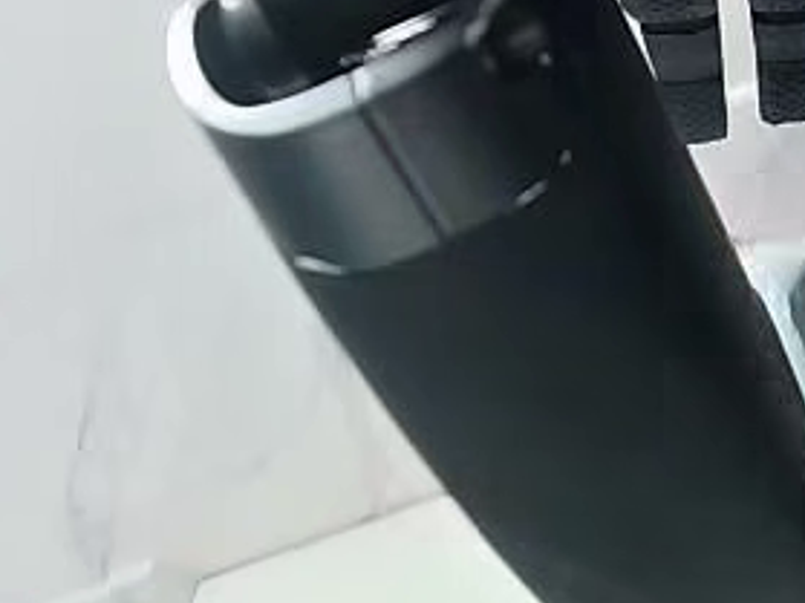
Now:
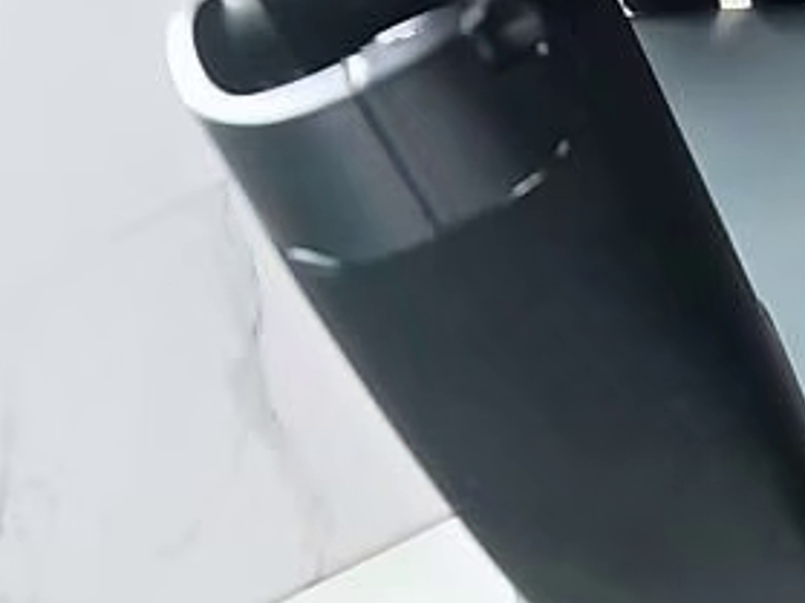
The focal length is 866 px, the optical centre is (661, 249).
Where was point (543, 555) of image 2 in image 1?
on the gripper
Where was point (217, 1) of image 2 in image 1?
on the gripper
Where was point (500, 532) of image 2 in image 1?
on the gripper
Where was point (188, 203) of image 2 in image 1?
hidden
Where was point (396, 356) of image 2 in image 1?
on the gripper
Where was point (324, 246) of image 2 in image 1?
on the gripper
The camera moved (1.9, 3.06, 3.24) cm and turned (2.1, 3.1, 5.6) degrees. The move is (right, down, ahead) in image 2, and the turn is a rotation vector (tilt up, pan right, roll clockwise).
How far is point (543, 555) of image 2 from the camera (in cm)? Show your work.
Match in image 1: it moves with the camera, so can't triangulate
Estimated depth ≈ 7.3 cm
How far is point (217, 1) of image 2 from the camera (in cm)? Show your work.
Match in image 1: it moves with the camera, so can't triangulate
Estimated depth ≈ 6.0 cm
